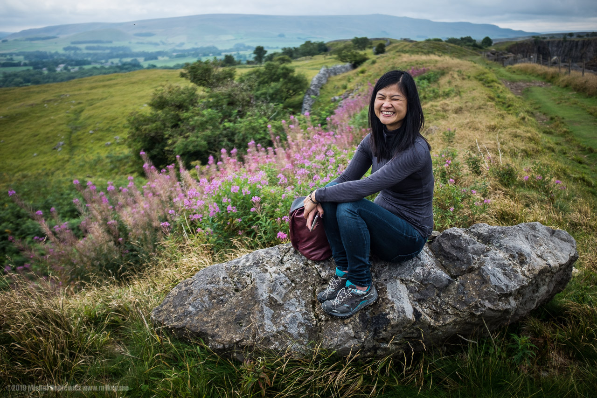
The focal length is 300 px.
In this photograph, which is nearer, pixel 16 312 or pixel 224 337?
pixel 224 337

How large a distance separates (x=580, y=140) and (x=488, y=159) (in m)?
4.78

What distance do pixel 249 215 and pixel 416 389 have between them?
2.85 metres

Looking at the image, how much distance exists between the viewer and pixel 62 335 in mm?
3018

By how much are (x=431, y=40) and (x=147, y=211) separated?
49.3 m

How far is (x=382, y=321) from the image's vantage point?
249 centimetres

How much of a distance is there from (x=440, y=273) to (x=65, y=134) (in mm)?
38838

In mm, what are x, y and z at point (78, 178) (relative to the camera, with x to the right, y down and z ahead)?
(-13037, -1214, 17797)

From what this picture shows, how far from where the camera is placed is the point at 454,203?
4547 mm

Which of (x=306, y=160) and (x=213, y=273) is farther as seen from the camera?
(x=306, y=160)

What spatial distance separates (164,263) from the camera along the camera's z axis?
4574 millimetres

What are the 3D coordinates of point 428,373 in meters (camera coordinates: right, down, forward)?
(1.07, 1.43, 2.46)

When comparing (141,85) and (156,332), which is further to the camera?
(141,85)

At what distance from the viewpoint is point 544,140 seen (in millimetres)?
8414

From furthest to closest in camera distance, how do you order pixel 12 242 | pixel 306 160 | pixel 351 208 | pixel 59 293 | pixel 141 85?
pixel 141 85 > pixel 12 242 > pixel 306 160 > pixel 59 293 > pixel 351 208

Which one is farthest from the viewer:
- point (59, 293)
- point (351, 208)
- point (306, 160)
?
point (306, 160)

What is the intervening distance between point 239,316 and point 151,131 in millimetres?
15113

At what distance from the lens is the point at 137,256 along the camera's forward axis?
5.33 meters

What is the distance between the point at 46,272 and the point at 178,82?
41.7 meters

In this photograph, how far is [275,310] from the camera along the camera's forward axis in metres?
2.67

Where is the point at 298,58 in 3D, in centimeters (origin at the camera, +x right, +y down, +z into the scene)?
(-5, -2779, 5934)

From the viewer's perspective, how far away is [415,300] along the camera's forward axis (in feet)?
8.66

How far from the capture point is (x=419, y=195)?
2672mm
